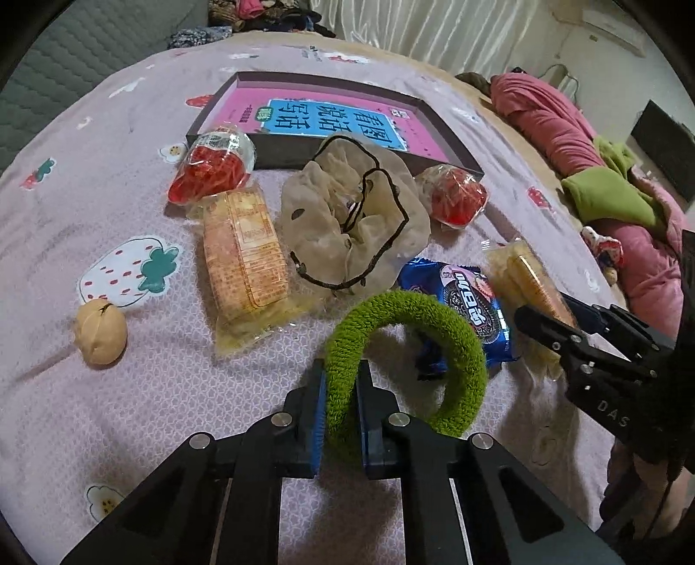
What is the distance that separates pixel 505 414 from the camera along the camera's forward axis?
129 mm

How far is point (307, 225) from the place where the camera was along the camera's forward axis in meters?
0.141

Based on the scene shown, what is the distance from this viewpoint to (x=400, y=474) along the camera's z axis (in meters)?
0.063

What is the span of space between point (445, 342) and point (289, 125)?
28.0 cm

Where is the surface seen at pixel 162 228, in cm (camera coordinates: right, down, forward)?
(-12.2, -4.7, 14.7)

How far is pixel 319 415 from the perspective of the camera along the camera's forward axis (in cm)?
8.2

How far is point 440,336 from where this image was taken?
0.106 metres

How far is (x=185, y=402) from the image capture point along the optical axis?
102 mm

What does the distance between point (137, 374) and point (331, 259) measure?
118mm

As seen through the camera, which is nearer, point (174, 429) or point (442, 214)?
point (174, 429)

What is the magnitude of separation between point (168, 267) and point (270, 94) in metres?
0.321

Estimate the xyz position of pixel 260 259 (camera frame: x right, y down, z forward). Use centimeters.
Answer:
(-4.1, -1.9, 12.7)

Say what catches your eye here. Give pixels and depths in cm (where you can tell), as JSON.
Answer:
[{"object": "pink book", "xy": [329, 119], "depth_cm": 27.7}, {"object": "dark shallow box", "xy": [451, 143], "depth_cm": 29.7}, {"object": "walnut", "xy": [100, 333]}, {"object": "beige mesh bag", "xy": [352, 222]}, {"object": "fuzzy green hair ring", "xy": [408, 356]}]

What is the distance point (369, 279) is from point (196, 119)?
234 millimetres

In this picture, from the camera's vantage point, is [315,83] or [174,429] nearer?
[174,429]

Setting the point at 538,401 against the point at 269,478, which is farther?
the point at 538,401

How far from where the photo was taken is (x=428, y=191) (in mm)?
193

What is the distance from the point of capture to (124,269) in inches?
4.92
